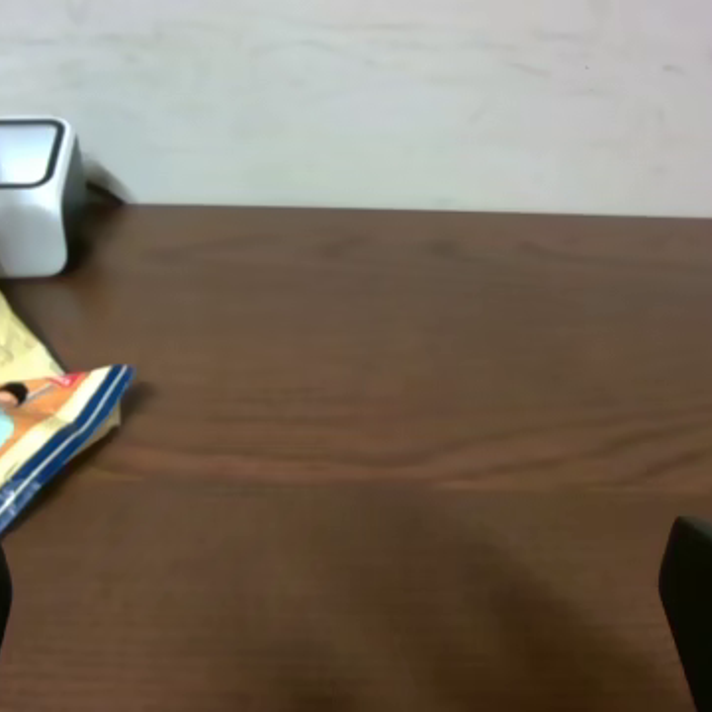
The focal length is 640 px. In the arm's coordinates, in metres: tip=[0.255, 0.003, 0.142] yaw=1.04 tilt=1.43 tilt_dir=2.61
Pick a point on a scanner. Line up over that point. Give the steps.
Scanner: pixel (10, 196)
Where the gripper would land: below the picture
Error right in the picture ≈ -0.218 m
Error up in the picture ≈ 0.364 m
Picture right, in the arm's axes = (cos(yaw), sin(yaw)) = (cos(1.04), sin(1.04)) = (0.506, 0.862)
Picture up, in the arm's axes = (-sin(yaw), cos(yaw)) = (-0.862, 0.506)
Move = error right × picture right + error up × picture up = -0.218 × (0.506, 0.862) + 0.364 × (-0.862, 0.506) = (-0.424, -0.004) m
New position = tip + move = (0.255, 0.003) + (-0.424, -0.004) = (-0.169, -0.001) m
Length of the move = √((-0.424)² + (-0.004)²) = 0.424 m
Already lined up (within 0.02 m)? 0.424 ≥ 0.02, so no
